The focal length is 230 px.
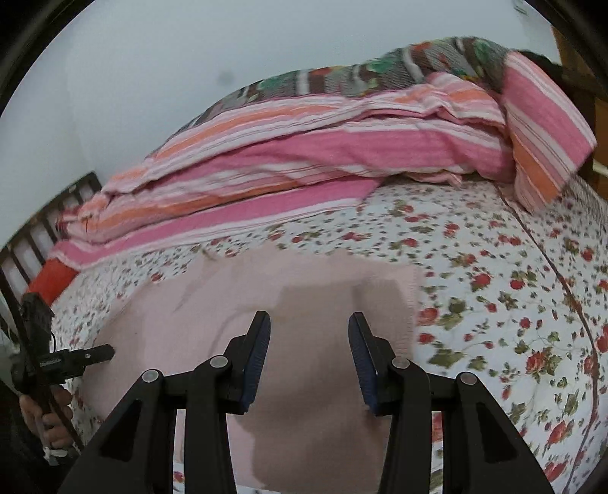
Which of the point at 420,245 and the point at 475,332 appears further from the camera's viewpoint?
the point at 420,245

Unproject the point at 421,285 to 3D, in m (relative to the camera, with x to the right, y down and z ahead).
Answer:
(0.112, 0.026, 0.211)

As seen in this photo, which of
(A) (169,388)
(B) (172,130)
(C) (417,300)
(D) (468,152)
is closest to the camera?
(A) (169,388)

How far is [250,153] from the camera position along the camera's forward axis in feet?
1.348

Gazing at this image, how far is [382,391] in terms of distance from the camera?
0.065 meters

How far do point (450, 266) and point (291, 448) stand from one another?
22.7 cm

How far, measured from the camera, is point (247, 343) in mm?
89

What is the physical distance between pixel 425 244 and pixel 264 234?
255mm

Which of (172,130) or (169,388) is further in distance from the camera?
(172,130)

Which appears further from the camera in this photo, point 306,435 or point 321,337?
point 321,337

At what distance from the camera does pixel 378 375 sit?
7.1 cm

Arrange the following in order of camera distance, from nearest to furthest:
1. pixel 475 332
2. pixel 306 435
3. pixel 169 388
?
pixel 169 388, pixel 306 435, pixel 475 332

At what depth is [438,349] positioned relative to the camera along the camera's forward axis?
15.2 cm

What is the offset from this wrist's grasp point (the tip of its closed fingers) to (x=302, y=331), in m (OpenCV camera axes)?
(-0.006, 0.026, 0.065)

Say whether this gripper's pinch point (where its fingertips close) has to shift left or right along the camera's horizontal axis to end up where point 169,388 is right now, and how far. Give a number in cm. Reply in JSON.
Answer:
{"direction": "left", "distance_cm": 5.1}

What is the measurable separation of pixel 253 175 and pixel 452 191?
0.385 m

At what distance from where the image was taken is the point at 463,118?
0.302 metres

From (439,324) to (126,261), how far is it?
2.159 feet

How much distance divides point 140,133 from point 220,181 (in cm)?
63.7

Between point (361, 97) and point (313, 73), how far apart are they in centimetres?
14.6

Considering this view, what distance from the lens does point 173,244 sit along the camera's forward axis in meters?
0.457

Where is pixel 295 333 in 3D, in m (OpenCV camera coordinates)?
(-0.011, 0.065, 0.196)

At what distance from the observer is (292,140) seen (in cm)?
39.0

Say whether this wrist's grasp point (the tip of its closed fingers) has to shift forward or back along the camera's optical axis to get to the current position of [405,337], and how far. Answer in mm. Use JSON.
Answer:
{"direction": "forward", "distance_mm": 42}

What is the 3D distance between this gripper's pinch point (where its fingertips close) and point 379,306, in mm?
95

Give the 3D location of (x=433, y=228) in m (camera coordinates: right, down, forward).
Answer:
(0.170, -0.041, 0.286)

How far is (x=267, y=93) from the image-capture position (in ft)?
1.492
